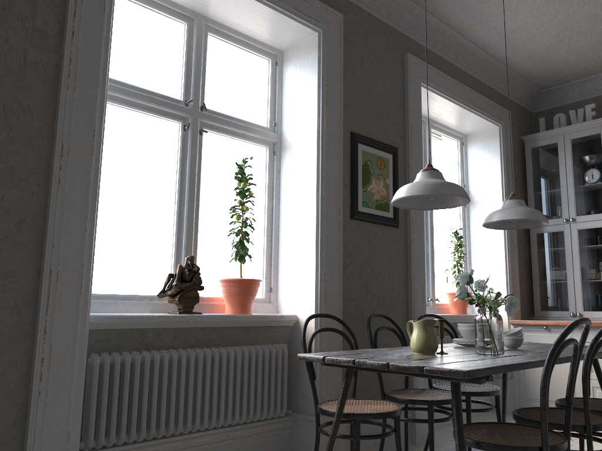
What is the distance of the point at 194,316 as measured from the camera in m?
2.79

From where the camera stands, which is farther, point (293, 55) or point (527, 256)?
point (527, 256)

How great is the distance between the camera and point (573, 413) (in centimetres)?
257

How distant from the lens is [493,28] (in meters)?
4.41

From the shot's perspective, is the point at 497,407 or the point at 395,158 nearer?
the point at 497,407

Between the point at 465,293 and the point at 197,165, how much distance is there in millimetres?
1722

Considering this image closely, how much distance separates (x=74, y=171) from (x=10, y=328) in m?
0.69

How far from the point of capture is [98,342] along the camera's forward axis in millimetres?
2480

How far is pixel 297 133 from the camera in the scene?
138 inches

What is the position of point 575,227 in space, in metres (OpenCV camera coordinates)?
(2.42, 0.02, 4.99)

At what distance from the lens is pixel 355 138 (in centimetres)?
361

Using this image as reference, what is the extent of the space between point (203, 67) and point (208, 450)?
88.9 inches

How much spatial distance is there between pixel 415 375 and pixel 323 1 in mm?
2602

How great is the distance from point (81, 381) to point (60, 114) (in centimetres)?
114

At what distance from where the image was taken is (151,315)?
8.62 feet

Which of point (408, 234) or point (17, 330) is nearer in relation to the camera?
point (17, 330)

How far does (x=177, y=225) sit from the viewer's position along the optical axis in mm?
3037

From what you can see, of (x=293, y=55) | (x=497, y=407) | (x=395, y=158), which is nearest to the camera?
(x=497, y=407)

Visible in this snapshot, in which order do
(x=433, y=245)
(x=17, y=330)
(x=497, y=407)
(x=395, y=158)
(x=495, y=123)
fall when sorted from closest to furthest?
(x=17, y=330)
(x=497, y=407)
(x=395, y=158)
(x=433, y=245)
(x=495, y=123)

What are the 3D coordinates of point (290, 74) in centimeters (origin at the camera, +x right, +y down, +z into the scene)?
(-23, -106, 365)

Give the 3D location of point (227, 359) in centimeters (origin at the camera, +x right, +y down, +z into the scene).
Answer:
(-53, 74, 289)

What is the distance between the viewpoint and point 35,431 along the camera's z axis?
2.04 metres

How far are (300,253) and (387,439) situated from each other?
4.59 feet
